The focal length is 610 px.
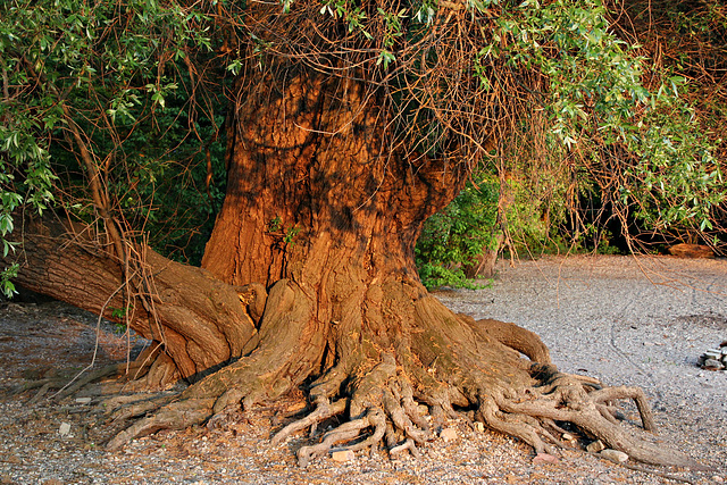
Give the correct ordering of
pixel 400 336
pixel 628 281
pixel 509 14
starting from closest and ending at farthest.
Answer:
pixel 509 14
pixel 400 336
pixel 628 281

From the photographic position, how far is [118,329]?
6.59 m

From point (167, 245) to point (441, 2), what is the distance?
4.99 metres

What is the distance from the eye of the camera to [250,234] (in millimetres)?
5594

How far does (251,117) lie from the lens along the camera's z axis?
5.44 m

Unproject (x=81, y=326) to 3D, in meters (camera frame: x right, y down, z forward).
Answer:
(-4.31, 1.28, 9.38)

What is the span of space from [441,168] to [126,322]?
3.00 m

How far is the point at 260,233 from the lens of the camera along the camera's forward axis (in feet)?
18.2

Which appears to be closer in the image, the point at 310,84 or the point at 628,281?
the point at 310,84

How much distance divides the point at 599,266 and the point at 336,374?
1290 centimetres

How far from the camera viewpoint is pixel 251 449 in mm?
4375

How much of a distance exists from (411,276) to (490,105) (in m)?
2.00

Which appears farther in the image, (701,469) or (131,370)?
(131,370)

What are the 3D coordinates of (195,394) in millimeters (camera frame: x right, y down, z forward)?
(-1315, 1195, 4824)

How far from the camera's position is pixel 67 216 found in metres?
4.84

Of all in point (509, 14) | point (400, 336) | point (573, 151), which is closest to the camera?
point (509, 14)

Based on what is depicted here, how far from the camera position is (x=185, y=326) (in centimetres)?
530

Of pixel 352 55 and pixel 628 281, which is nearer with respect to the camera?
pixel 352 55

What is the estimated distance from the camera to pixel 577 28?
10.9ft

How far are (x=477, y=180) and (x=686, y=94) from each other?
5218mm

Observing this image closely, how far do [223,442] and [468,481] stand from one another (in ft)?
5.80

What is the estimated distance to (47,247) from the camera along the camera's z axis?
5039 millimetres

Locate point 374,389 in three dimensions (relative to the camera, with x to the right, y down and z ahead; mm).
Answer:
(85, 1151, 4828)
